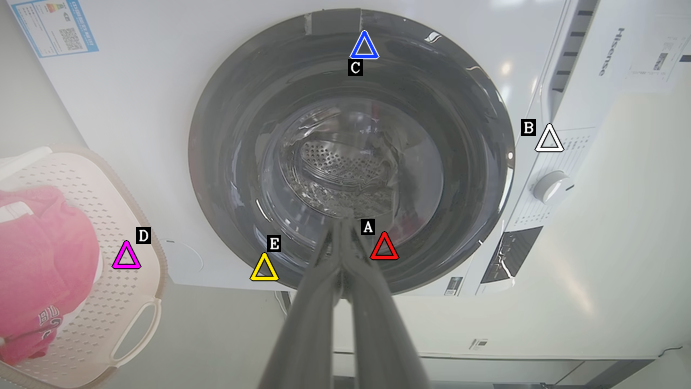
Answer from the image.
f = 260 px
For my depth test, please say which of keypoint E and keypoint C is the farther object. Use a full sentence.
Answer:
Of keypoint E and keypoint C, the one farther from the camera is keypoint E.
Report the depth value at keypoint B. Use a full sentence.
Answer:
Looking through the camera, keypoint B is about 0.442 m away.
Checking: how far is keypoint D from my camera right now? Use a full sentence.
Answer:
The picture puts keypoint D at a depth of 0.481 m.
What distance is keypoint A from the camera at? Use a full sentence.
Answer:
Keypoint A has a depth from the camera of 0.534 m.
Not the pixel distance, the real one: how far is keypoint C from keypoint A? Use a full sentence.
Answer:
A straight line from keypoint C to keypoint A would be 0.353 m long.
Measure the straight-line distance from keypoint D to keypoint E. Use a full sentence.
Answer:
The vector from keypoint D to keypoint E has a length of 0.252 m.
